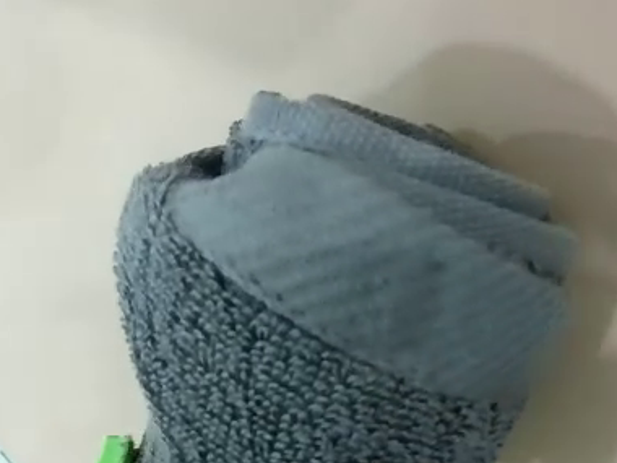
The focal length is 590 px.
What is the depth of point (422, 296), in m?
0.09
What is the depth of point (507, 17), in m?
0.12
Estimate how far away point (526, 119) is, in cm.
12.1
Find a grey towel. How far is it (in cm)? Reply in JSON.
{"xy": [340, 289], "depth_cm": 8.4}
